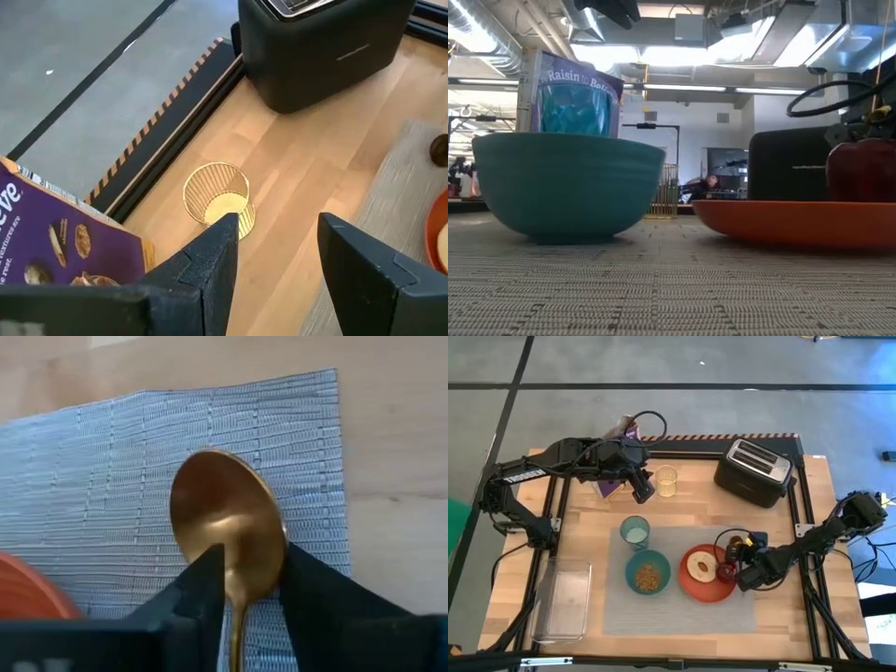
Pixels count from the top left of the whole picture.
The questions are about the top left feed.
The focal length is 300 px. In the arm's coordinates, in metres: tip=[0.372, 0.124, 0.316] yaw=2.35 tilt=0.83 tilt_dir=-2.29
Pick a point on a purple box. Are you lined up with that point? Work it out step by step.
Purple box: pixel (23, 232)
Going straight down, the gripper lands at: (277, 299)
Gap right in the picture ≈ -0.178 m
Gap up in the picture ≈ 0.026 m
Picture right, in the arm's axes = (cos(yaw), sin(yaw)) = (cos(2.35), sin(2.35)) = (-0.703, 0.711)
Picture up, in the arm's axes = (-sin(yaw), cos(yaw)) = (-0.711, -0.703)
Move = gap right × picture right + gap up × picture up = -0.178 × (-0.703, 0.711) + 0.026 × (-0.711, -0.703) = (0.107, -0.145) m
Goal = tip + move = (0.372, 0.124) + (0.107, -0.145) = (0.479, -0.021) m
Distance to move = √(0.107² + (-0.145)²) = 0.180 m
Lined up (within 0.02 m)? 0.180 ≥ 0.02, so no
